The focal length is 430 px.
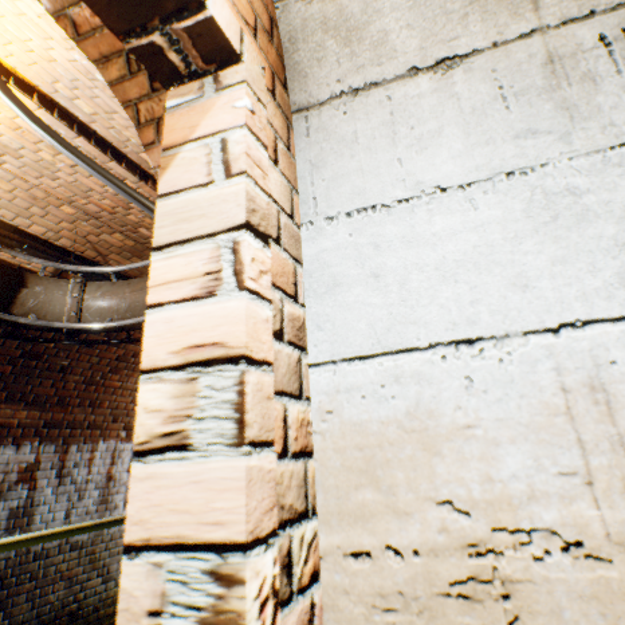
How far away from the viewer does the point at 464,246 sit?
85cm

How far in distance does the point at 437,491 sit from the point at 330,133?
0.82 metres

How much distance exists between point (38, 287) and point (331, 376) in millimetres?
3493

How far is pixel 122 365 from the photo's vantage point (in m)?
6.36

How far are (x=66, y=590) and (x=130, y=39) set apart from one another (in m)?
6.68

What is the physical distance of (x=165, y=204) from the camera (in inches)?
29.7

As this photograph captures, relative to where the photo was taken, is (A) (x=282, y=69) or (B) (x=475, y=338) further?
(A) (x=282, y=69)

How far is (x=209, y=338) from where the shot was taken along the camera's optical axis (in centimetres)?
64

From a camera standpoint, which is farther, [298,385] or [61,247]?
[61,247]

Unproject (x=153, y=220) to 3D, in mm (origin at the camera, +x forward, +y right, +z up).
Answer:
(4364, -1591, 948)

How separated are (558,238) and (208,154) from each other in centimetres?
67

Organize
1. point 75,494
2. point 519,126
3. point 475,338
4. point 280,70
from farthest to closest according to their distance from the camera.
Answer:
point 75,494 > point 280,70 > point 519,126 > point 475,338

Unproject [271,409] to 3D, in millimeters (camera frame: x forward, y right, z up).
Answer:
(659, -58, -139)

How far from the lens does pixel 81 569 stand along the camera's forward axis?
5.86 meters

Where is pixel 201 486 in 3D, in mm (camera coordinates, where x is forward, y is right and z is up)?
(589, -139, -218)

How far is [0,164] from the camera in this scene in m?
3.44

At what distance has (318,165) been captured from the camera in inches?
40.6

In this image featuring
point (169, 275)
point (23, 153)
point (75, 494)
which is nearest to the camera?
point (169, 275)

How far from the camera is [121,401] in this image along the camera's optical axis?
654cm

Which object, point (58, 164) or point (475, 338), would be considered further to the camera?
point (58, 164)

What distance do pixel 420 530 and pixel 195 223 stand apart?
64cm

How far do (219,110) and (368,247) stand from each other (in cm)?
41

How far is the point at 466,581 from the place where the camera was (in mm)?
714
